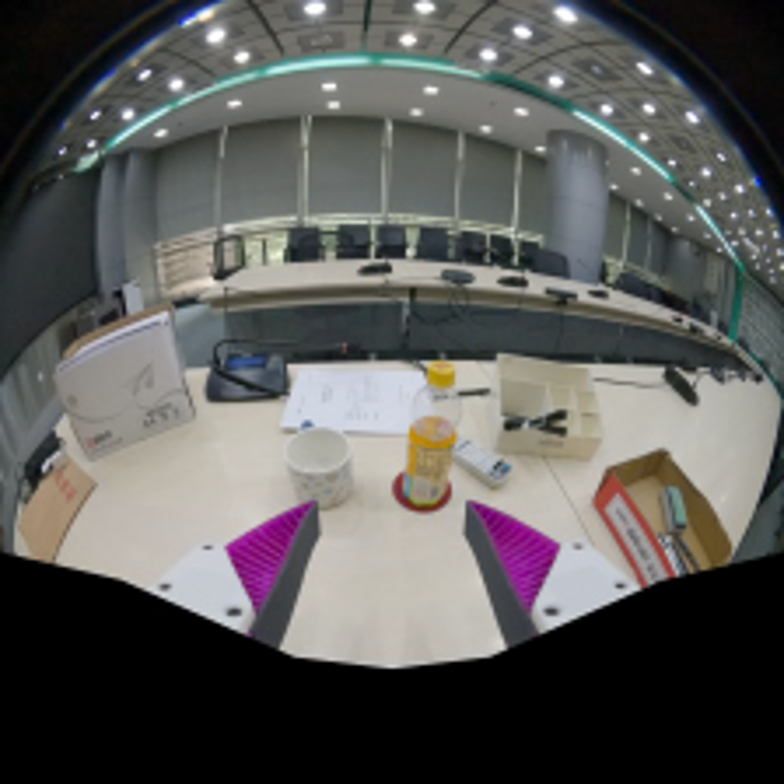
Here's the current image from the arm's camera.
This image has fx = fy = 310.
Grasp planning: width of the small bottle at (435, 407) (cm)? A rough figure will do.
5

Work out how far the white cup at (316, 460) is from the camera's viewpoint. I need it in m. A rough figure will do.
0.46

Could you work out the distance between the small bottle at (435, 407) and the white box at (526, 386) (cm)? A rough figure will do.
31

